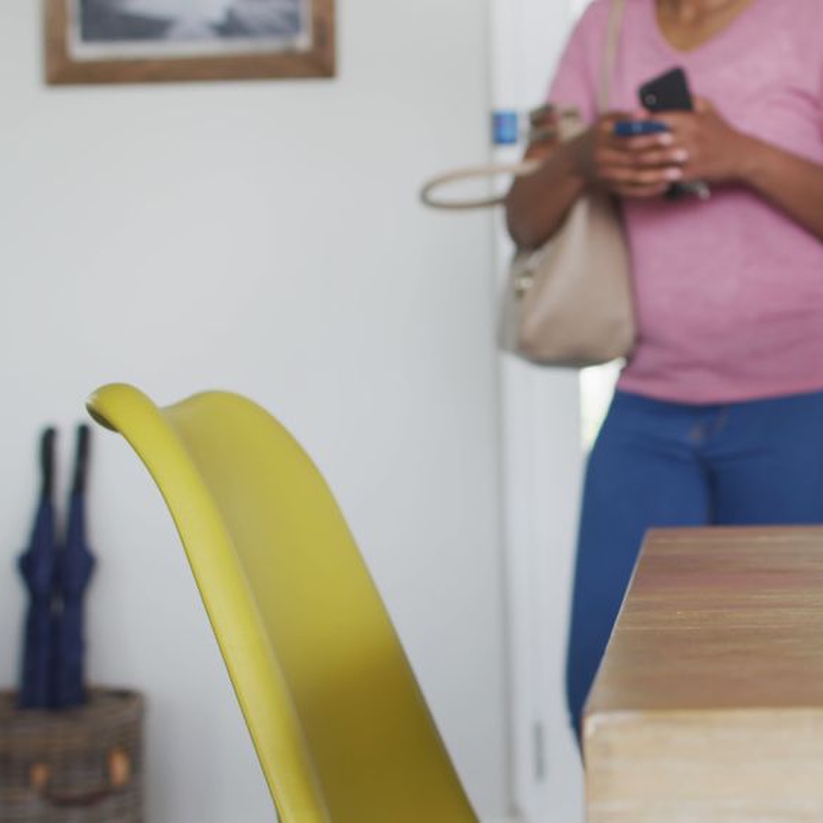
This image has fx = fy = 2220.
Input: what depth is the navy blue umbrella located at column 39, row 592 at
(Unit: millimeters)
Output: 3549 mm.
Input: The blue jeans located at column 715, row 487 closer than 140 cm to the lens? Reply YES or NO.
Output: NO.
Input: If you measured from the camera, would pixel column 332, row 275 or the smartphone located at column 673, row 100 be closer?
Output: The smartphone located at column 673, row 100.
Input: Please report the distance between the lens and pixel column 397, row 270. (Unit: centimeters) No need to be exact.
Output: 370 cm.
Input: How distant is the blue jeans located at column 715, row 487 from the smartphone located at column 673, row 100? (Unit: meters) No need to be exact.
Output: 0.45 m.
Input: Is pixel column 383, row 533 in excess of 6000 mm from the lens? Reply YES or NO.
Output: NO.
